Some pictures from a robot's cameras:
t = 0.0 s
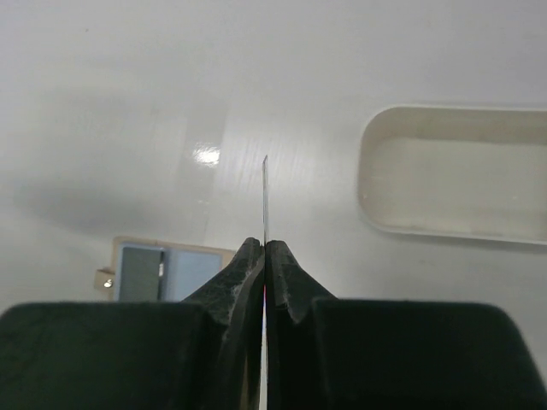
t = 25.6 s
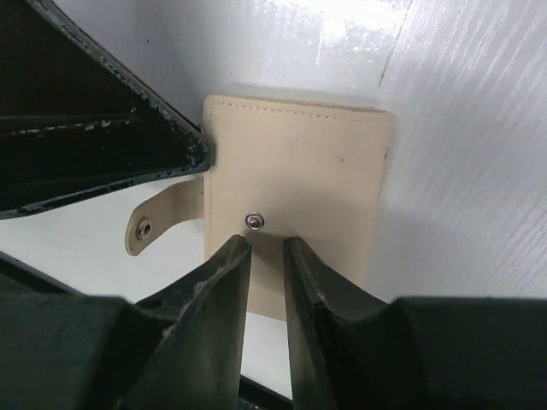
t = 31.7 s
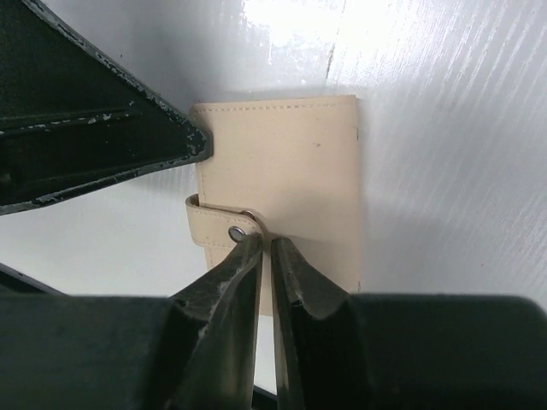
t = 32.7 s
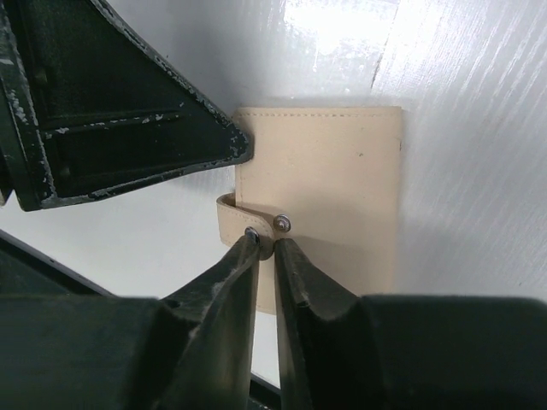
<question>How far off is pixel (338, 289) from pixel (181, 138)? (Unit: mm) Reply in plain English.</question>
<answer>It comes to 87 millimeters.</answer>
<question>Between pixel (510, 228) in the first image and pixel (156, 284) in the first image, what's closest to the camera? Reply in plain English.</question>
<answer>Looks like pixel (510, 228) in the first image.</answer>
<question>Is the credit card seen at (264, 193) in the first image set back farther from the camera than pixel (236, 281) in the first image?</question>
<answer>Yes</answer>
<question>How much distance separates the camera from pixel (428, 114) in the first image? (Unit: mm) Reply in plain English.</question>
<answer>I'd say 290 millimeters.</answer>
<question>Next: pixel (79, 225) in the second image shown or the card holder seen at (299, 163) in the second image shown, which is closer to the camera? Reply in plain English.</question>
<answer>The closer one is the card holder seen at (299, 163) in the second image shown.</answer>
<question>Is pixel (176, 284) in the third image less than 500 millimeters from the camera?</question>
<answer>Yes</answer>
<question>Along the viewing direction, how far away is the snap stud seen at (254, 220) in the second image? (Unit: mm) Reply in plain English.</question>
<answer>It's roughly 150 millimeters from the lens.</answer>
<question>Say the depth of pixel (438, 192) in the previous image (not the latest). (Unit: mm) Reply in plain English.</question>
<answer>Looks like 145 millimeters.</answer>
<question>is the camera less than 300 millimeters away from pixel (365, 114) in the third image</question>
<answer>Yes</answer>
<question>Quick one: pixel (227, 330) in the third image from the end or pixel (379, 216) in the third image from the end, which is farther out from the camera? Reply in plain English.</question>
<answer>The farther one is pixel (379, 216) in the third image from the end.</answer>
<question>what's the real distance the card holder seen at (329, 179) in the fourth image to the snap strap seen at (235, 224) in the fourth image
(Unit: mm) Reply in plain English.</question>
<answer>Somewhere around 52 millimeters.</answer>
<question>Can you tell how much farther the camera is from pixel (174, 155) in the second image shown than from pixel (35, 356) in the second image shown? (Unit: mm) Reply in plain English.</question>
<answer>Pixel (174, 155) in the second image shown sits 100 millimeters further back.</answer>
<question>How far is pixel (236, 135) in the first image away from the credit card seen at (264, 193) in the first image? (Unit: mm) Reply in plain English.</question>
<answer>Around 74 millimeters.</answer>
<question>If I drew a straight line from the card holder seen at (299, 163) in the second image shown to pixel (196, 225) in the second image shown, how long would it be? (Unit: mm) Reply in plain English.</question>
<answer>76 millimeters or so.</answer>
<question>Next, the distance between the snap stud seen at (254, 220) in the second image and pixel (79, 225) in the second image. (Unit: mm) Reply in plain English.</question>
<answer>Just about 128 millimeters.</answer>
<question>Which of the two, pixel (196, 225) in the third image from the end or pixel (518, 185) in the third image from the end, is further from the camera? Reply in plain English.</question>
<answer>Pixel (196, 225) in the third image from the end is the more distant one.</answer>
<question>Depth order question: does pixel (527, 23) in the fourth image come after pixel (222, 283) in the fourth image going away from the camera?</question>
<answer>Yes</answer>
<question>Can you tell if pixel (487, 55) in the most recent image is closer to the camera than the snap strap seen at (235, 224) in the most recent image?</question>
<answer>Yes</answer>
